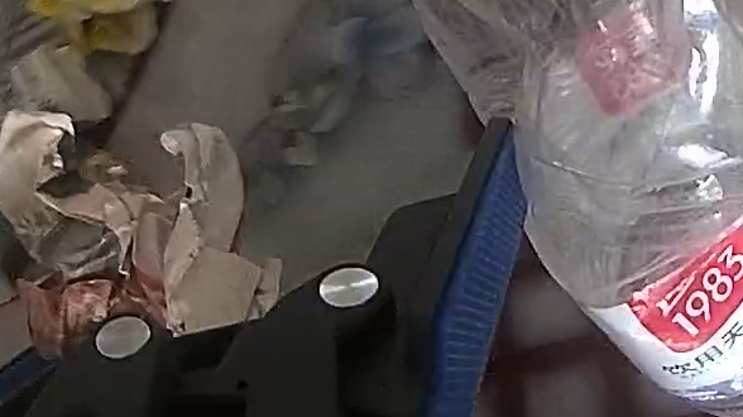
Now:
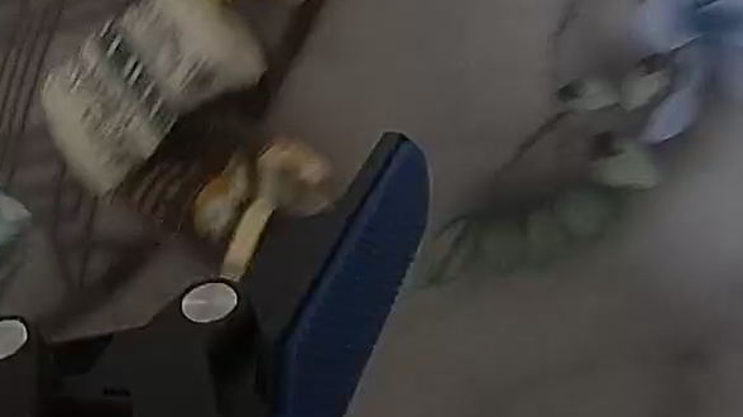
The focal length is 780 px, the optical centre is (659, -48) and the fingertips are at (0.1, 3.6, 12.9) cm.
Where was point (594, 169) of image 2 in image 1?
[282, 156]
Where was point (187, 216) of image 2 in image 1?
[62, 231]
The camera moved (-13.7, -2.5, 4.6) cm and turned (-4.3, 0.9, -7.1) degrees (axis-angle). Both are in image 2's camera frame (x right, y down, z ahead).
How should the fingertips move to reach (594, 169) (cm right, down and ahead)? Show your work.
Same point in image 1: (282, 156)
Lens distortion: too large to triangulate
Estimated depth ≈ 22.4 cm
Right of the camera ≈ -1.9 cm
Down from the camera ≈ 6.4 cm
Offset = (right, down, depth) − fingertips = (-1.9, 6.4, 22.4) − (0.1, 3.6, 12.9) = (-2.0, 2.8, 9.5) cm
Between the fingers? no
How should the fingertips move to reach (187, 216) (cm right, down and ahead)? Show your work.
Same point in image 1: (62, 231)
Lens distortion: too large to triangulate
Estimated depth ≈ 20.8 cm
Right of the camera ≈ -15.3 cm
Down from the camera ≈ 8.5 cm
Offset = (right, down, depth) − fingertips = (-15.3, 8.5, 20.8) − (0.1, 3.6, 12.9) = (-15.4, 4.9, 7.9) cm
Between the fingers? no
